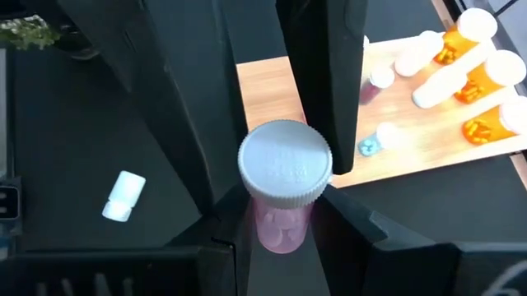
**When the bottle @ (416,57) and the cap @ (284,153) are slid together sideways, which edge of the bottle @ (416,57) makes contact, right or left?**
left

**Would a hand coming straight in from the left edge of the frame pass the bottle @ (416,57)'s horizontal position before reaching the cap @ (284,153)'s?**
no

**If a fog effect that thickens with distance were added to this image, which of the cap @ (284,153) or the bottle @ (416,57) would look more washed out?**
the bottle

